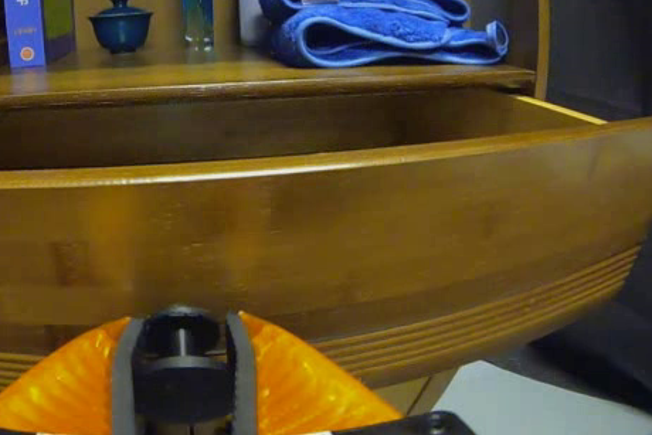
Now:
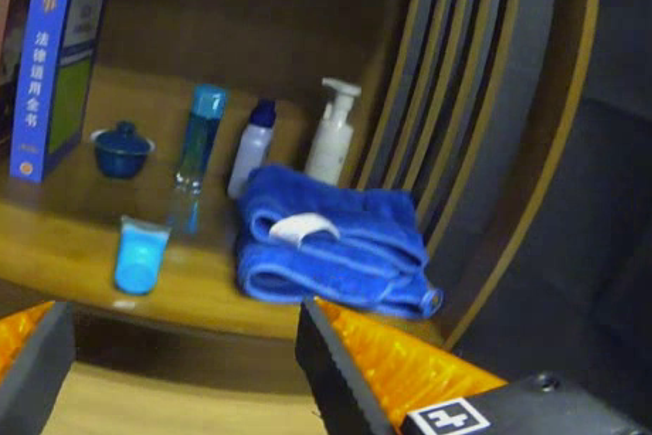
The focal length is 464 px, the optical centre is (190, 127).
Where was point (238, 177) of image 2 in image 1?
[248, 16]
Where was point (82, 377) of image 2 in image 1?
hidden
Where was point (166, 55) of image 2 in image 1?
out of view
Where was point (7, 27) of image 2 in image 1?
out of view
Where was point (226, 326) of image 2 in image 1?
[303, 86]
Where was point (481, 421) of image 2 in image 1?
on the gripper
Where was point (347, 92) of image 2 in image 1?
out of view
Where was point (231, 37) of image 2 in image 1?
out of view
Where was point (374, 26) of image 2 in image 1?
out of view
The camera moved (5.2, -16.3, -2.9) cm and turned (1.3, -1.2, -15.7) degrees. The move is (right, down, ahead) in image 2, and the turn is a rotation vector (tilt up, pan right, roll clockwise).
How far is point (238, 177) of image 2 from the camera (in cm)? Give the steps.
In image 1: (248, 16)
Lens distortion: too large to triangulate
Depth ≈ 54.2 cm
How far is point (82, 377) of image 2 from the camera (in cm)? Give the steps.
In image 1: hidden, so can't triangulate
Depth ≈ 33.3 cm
